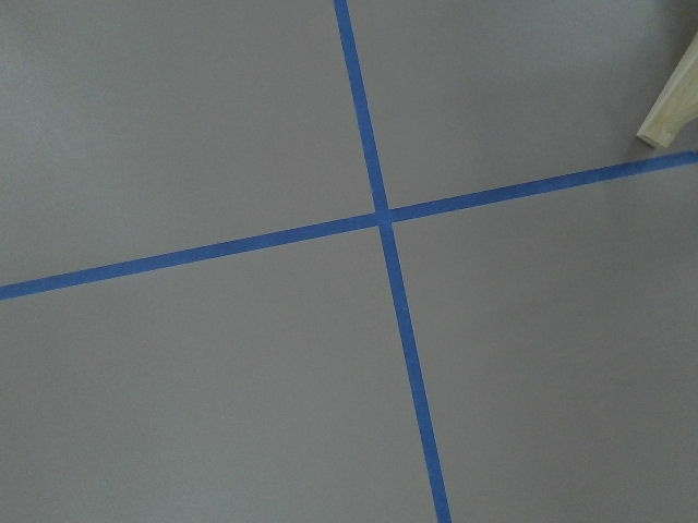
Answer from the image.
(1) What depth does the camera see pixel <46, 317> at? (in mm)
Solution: Looks like 378mm.
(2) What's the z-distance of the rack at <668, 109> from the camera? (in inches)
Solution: Approximately 14.1in.
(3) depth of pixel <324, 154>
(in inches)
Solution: 15.0in.
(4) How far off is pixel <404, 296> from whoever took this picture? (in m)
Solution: That's 0.376m.
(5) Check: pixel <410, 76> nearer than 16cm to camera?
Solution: No.
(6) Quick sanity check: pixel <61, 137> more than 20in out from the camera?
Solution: No.
